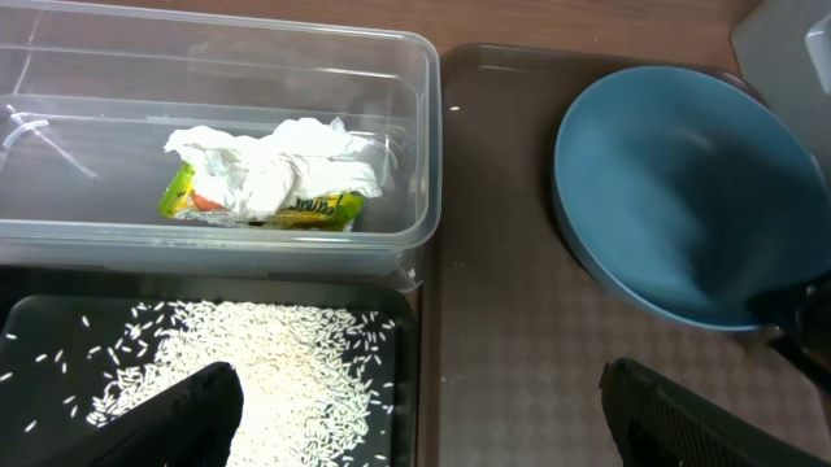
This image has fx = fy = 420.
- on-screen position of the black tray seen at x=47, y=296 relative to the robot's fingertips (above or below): Above
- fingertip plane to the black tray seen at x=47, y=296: 15.2 cm
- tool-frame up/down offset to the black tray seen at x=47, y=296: Down: 8.3 cm
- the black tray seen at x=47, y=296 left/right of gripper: Left
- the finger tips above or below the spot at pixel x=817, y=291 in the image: Below
